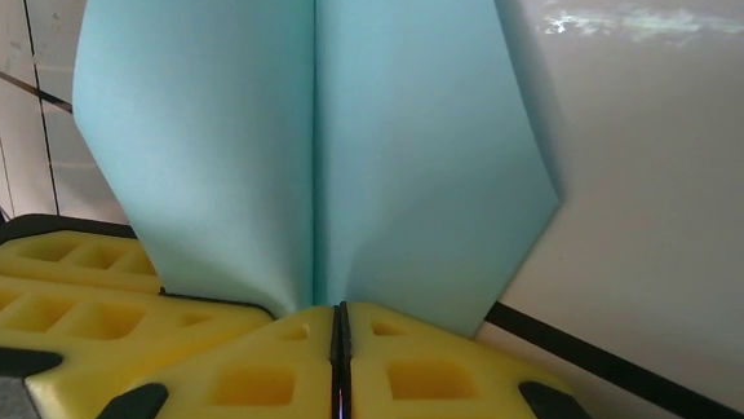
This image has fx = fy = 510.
Prompt: How does the arm need to move the fingertips, in the gripper frame, to reach the sheet near 305,84? A rough figure will do.
Response: 6 mm to the left, 41 mm up, 17 mm forward

